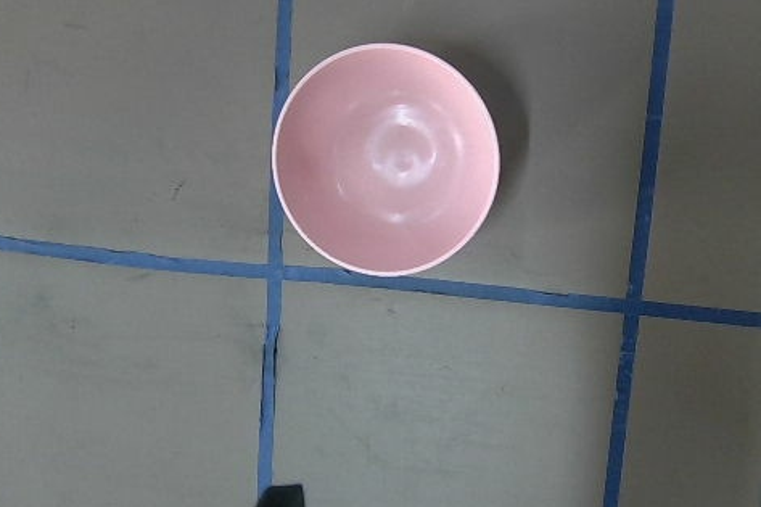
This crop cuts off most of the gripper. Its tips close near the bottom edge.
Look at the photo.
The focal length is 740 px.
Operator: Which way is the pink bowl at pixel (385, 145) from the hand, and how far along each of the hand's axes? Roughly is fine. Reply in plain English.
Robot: To get to the pink bowl at pixel (385, 145): 7 centimeters left, 8 centimeters up and 33 centimeters forward.
